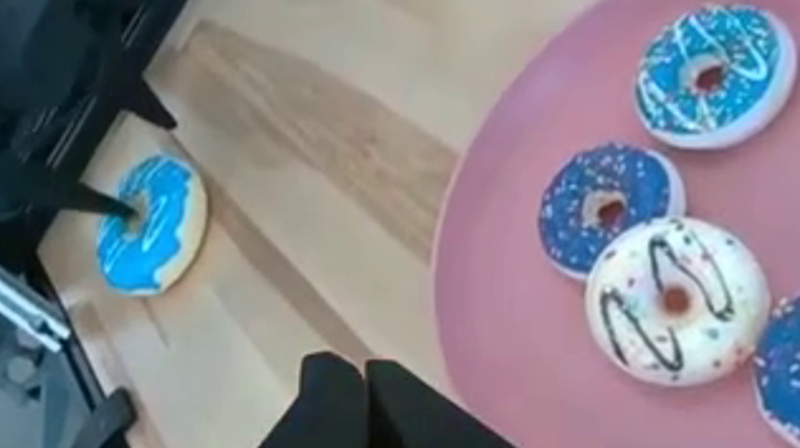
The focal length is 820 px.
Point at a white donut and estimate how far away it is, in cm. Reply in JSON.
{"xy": [677, 294], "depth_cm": 24.1}
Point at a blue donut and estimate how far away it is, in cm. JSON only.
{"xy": [621, 175], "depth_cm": 27.5}
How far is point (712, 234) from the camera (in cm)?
23.8
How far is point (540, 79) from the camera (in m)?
0.310
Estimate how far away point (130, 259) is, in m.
0.489
